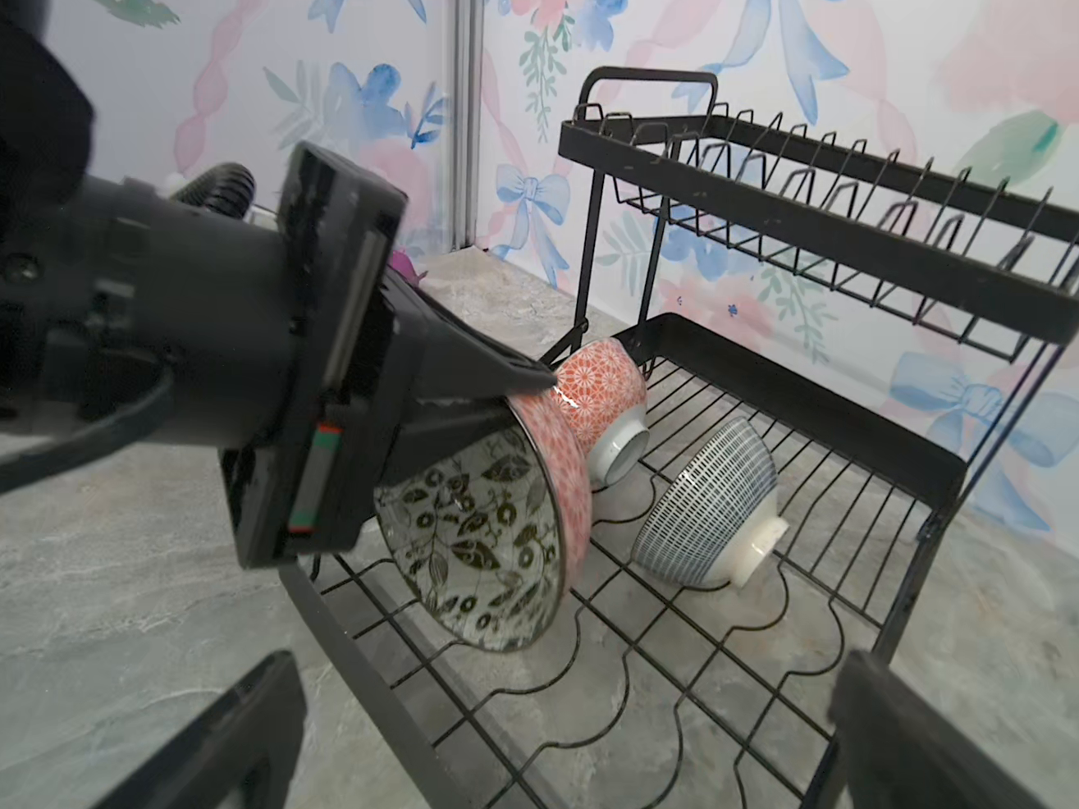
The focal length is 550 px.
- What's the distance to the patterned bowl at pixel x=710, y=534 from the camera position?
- About 0.315 metres
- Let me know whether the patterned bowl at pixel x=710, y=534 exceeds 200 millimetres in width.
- No
